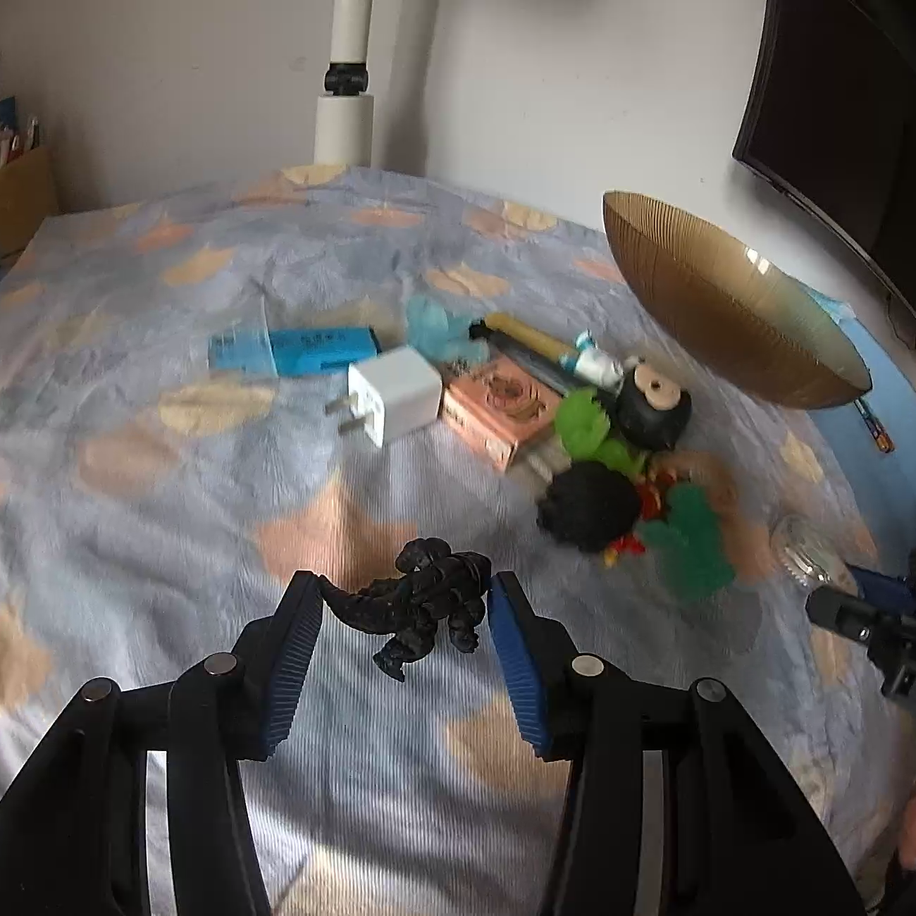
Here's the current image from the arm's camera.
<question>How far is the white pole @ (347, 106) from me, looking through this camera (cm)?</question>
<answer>23.5 cm</answer>
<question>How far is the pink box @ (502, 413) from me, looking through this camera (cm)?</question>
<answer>16.3 cm</answer>
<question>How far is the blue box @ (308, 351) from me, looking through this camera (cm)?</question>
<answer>18.3 cm</answer>
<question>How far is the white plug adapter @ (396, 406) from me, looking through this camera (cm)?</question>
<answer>15.7 cm</answer>
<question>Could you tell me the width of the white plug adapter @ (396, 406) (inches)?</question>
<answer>1.5 in</answer>
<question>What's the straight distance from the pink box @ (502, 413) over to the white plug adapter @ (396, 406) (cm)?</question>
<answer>4.1 cm</answer>
